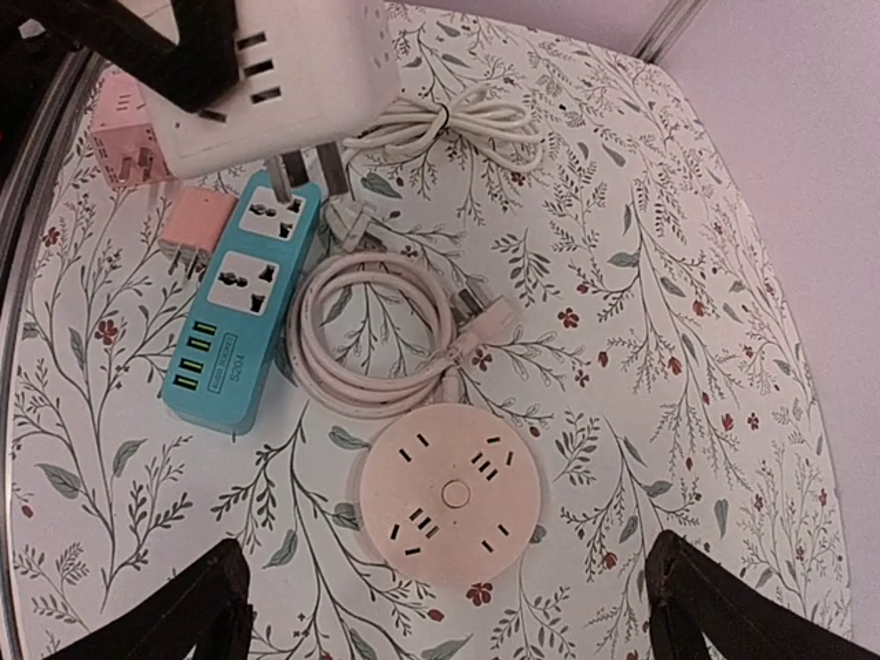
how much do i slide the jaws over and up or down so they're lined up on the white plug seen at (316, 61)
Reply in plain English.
27 mm to the left and 102 mm up should do it.
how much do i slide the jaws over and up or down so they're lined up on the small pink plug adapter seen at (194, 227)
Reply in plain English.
148 mm to the left and 37 mm up should do it.
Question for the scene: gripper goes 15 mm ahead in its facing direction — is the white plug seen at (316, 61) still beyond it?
yes
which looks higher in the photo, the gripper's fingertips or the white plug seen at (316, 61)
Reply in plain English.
The white plug seen at (316, 61) is higher in the photo.
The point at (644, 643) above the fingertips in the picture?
No.
